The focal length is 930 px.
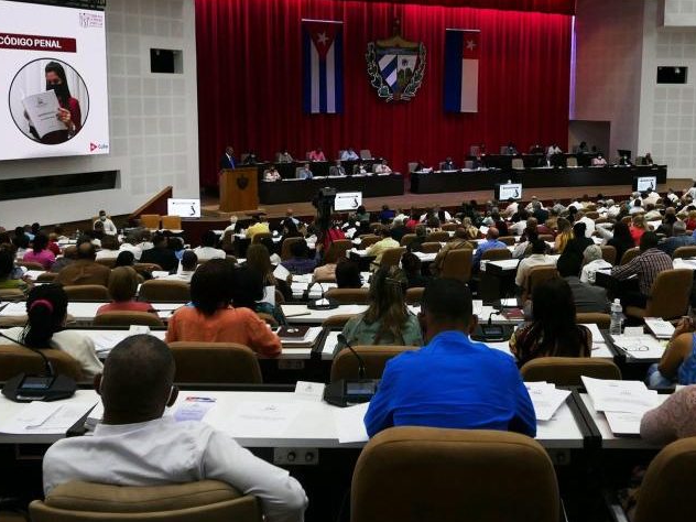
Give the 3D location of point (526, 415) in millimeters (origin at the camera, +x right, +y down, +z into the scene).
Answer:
(505, 436, 2601)

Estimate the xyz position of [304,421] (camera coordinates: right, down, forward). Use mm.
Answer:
(-136, 503, 2911)

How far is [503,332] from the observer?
4513 mm

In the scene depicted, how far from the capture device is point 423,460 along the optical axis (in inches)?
83.1

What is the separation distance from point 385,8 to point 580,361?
61.2 feet

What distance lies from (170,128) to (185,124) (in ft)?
1.16

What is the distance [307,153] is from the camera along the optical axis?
20.7 metres

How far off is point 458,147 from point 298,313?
59.0 ft

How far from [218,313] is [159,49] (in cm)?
1321

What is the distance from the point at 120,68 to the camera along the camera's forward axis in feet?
51.8

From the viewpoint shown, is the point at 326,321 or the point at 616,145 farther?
the point at 616,145

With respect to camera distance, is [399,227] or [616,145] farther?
[616,145]

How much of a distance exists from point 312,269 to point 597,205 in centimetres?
820

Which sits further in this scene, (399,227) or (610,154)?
(610,154)

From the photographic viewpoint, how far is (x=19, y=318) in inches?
204

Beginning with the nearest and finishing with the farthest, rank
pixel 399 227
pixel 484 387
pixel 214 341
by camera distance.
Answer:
1. pixel 484 387
2. pixel 214 341
3. pixel 399 227

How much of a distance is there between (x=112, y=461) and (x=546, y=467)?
0.99 m

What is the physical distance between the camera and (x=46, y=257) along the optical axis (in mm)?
9252

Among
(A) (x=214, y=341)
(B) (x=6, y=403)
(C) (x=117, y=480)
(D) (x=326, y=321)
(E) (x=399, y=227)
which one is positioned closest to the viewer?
(C) (x=117, y=480)

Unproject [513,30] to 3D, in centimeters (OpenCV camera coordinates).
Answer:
(408, -568, 2280)

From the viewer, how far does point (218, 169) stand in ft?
63.8

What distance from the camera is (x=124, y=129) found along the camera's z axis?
16050 millimetres

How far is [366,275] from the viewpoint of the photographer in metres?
7.66
